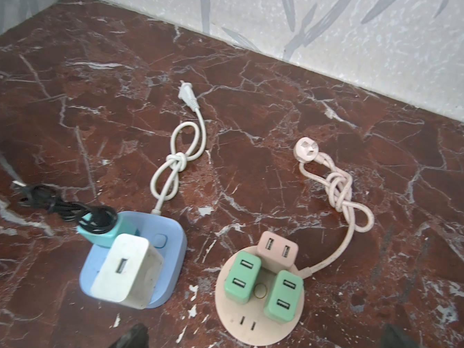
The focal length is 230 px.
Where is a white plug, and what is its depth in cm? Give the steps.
Position in the image: (127, 278)
Opposite edges: (104, 262), (156, 281)
Apparent size = √((156 - 104)² + (281 - 262)²) = 55 px
Actual size ≈ 5.3 cm
Depth = focal length · actual size / apparent size = 230 · 5.3 / 55 = 22.2 cm
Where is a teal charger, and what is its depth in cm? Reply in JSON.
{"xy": [124, 226], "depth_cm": 24.5}
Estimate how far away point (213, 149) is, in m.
0.38
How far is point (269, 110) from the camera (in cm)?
43.5
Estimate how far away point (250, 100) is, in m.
0.44
